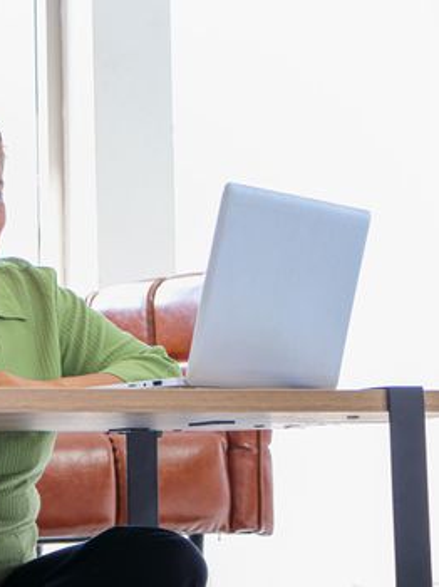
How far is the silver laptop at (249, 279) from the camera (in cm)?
203.7
